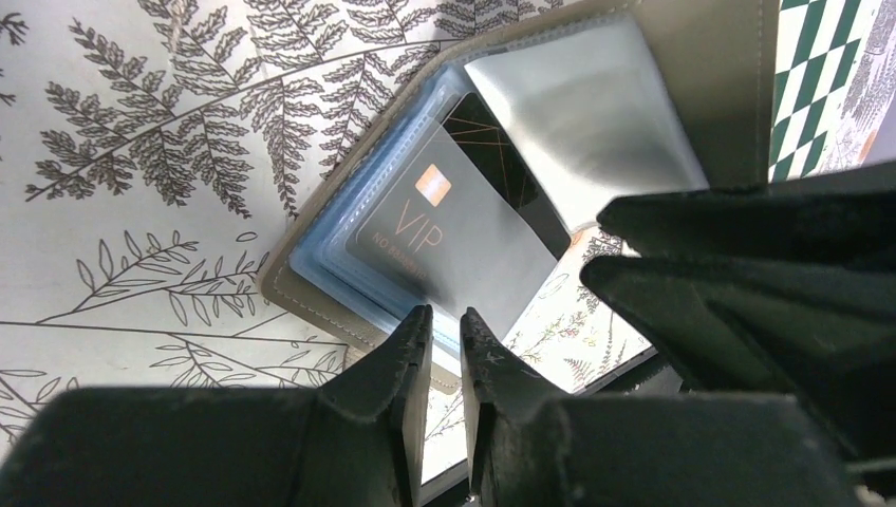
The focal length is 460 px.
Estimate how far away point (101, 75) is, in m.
0.09
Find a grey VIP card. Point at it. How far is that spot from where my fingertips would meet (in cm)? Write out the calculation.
Where the fingertips would meet: at (443, 315), depth ≈ 14.9 cm
Grey VIP card: at (440, 237), depth ≈ 13.9 cm
Forward = object depth - fingertip depth = 13.9 - 14.9 = -1.0 cm
Right of the fingertips ≈ -0.1 cm
Down from the fingertips ≈ -2.5 cm
Straight-line distance = √(forward² + right² + down²) = √((-1.0)² + (-0.1)² + (-2.5)²) = 2.7 cm
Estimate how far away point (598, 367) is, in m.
0.28
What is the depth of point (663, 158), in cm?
17.1
